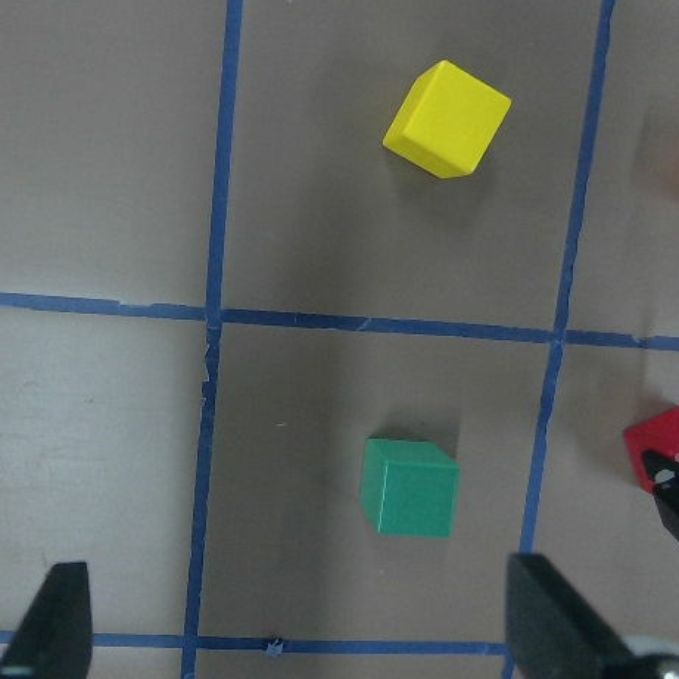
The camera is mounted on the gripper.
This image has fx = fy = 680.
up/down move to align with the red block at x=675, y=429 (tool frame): 4.5 cm down
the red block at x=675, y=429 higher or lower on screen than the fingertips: higher
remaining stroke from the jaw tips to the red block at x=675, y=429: 30.2 cm
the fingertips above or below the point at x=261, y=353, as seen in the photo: below
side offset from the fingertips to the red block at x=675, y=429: 28.1 cm right
